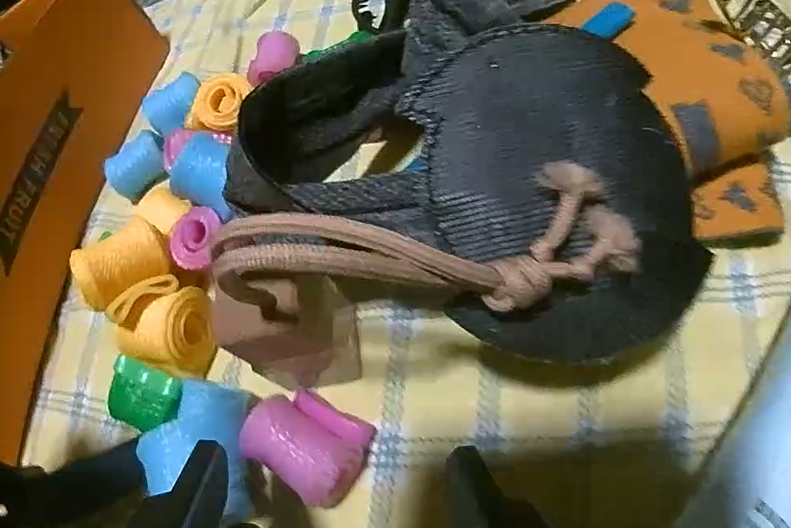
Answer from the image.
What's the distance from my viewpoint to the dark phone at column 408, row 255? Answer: Not in the image.
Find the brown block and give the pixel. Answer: column 282, row 335
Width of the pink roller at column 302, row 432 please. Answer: 0.04 m.
